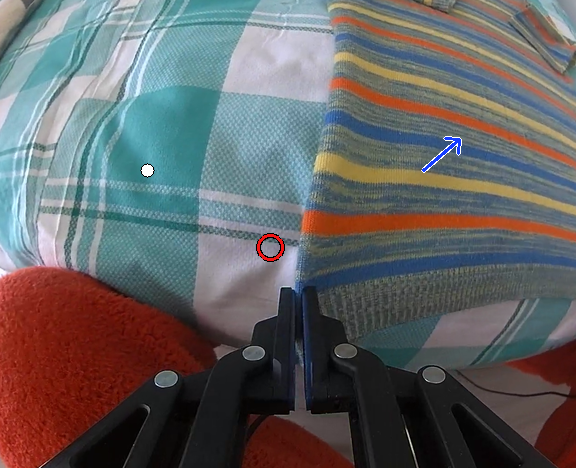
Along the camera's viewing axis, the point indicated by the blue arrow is 0.163m out.
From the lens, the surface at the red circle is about 0.163m away.
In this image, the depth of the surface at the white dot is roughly 0.157m.
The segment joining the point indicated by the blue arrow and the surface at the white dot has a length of 0.209m.
